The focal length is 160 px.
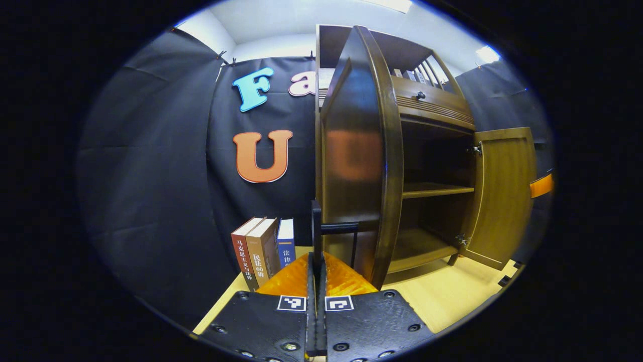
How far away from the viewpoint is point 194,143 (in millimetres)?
560

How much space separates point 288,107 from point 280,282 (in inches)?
33.09

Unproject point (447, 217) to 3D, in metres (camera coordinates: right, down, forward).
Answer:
(0.518, 0.160, 0.481)

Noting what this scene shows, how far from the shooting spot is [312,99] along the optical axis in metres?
0.745

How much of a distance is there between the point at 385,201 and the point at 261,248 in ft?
1.039

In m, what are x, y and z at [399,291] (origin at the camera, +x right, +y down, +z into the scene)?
(0.250, 0.382, 0.339)

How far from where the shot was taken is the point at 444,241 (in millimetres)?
468

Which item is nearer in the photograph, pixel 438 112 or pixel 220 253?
pixel 438 112

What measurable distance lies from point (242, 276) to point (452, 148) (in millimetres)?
929

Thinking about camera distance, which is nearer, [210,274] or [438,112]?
[438,112]

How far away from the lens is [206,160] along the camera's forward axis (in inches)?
27.03

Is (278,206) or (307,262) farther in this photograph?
(278,206)

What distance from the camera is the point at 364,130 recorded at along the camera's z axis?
0.128m

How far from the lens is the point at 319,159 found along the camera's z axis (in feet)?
1.079

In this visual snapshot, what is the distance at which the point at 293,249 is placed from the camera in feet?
1.067

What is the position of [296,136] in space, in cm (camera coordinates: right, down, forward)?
(-11.1, -25.7, 74.9)

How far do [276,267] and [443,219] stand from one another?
26.16 inches

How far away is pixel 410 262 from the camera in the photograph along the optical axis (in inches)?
15.56

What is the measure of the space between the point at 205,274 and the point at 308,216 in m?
0.663

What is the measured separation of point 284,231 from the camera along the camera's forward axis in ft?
1.200

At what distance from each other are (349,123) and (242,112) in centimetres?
78.4

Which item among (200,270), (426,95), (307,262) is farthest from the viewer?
(200,270)

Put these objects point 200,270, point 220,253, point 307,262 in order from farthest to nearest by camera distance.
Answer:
point 220,253 > point 200,270 > point 307,262
